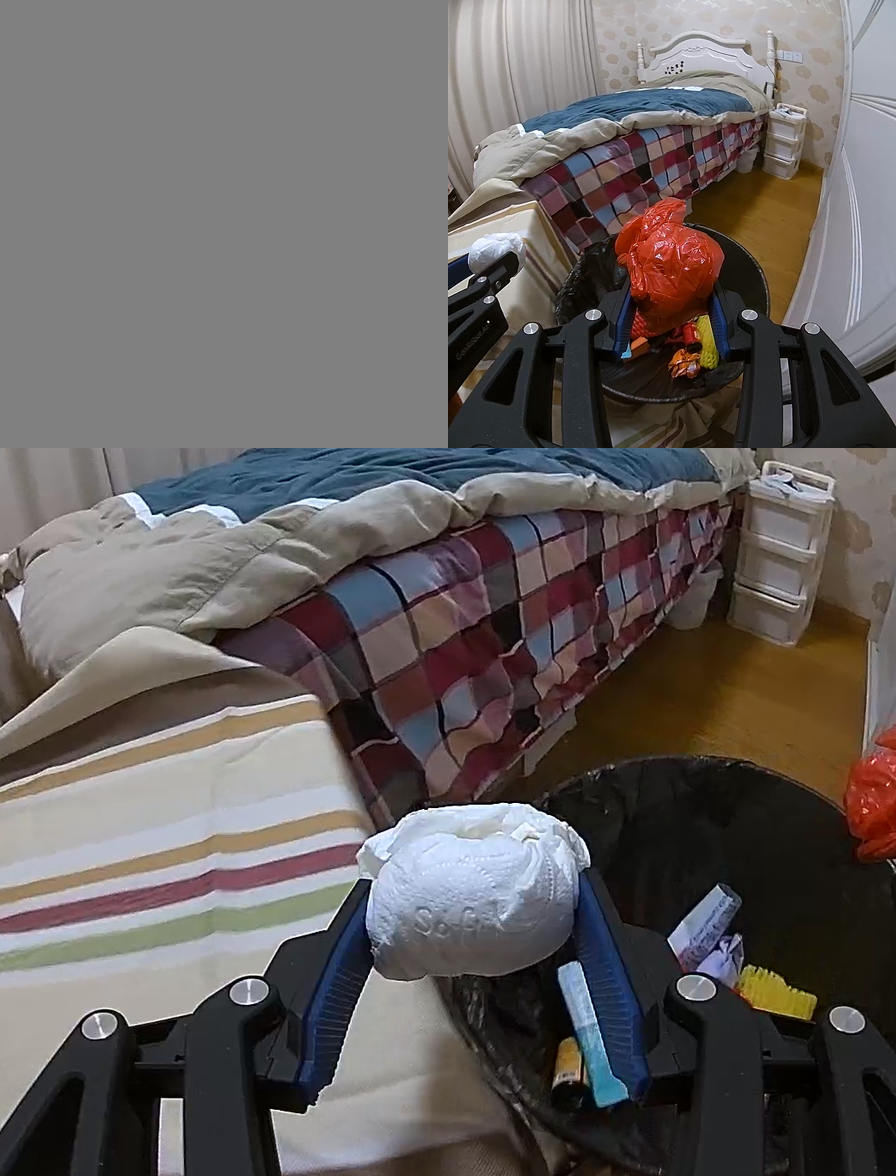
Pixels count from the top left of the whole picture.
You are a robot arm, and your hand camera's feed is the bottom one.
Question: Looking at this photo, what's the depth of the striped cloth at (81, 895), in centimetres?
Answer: 20.3

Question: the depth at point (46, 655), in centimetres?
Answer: 40.3

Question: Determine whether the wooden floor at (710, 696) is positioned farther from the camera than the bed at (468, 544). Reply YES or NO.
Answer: YES

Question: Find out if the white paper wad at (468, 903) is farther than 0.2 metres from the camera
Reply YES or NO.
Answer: NO

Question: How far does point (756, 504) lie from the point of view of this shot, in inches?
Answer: 47.6

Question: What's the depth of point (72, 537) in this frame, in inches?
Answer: 27.5

